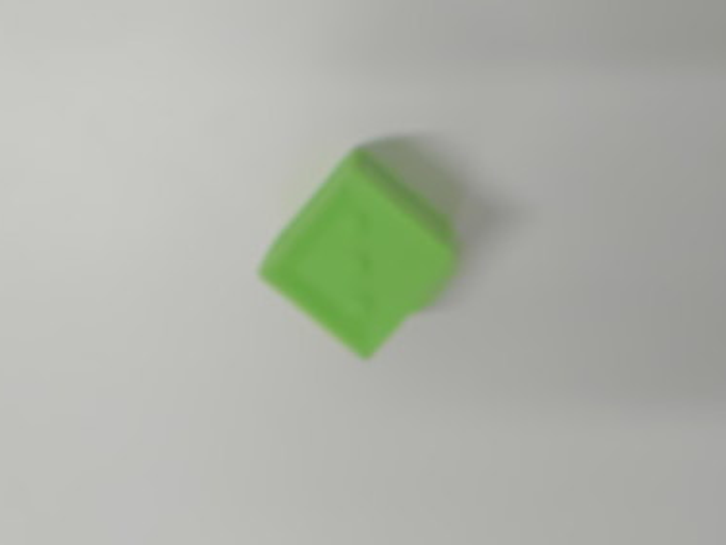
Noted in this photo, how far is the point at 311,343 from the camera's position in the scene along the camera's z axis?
42.3 centimetres

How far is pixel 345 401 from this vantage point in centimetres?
42.9

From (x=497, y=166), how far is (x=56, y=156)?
182 mm

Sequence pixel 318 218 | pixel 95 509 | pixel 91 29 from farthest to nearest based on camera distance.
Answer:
pixel 95 509
pixel 91 29
pixel 318 218

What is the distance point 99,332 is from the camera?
427 mm

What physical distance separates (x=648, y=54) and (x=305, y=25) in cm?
13.6

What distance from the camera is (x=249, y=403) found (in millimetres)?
432

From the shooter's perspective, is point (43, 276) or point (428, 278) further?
point (43, 276)

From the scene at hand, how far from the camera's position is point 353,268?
0.363 m

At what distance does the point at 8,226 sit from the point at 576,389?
0.252 metres

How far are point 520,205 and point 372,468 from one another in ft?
0.446

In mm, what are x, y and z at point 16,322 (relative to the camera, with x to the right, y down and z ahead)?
(-150, 22, 427)

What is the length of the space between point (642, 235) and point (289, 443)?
178 mm

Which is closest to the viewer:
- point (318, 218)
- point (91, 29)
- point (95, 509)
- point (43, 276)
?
point (318, 218)

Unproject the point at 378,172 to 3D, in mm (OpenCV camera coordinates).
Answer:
(6, -40, 388)

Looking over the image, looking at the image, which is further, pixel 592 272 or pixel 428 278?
pixel 592 272

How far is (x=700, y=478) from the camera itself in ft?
1.411

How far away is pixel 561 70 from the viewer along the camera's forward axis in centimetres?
38.9

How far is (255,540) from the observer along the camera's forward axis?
1.474ft

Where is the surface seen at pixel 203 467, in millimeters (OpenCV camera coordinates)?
(-72, 88, 441)

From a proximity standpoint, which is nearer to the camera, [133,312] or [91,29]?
[91,29]

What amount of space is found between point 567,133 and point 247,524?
225 mm

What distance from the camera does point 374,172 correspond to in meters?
0.384
